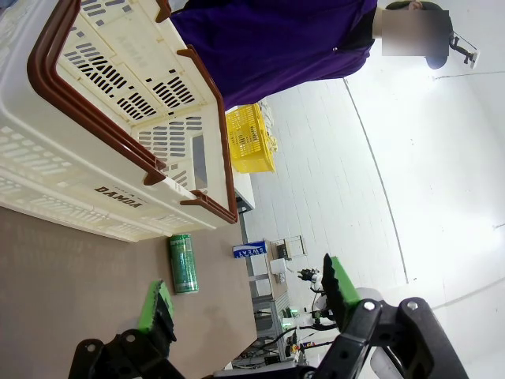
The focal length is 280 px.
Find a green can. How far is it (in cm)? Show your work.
Location: (181, 242)
Edges: (171, 265), (195, 262)
Apparent span = sqrt((195 - 171)^2 + (265 - 262)^2) = 24 px
Actual span ≈ 5.3 cm
Depth = focal length * actual span / apparent span = 280 * 5.3 / 24 = 61.8 cm
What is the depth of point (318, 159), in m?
4.30
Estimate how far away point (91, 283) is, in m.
0.34
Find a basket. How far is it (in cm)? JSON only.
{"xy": [249, 141], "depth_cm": 137.0}
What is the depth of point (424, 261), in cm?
340.6
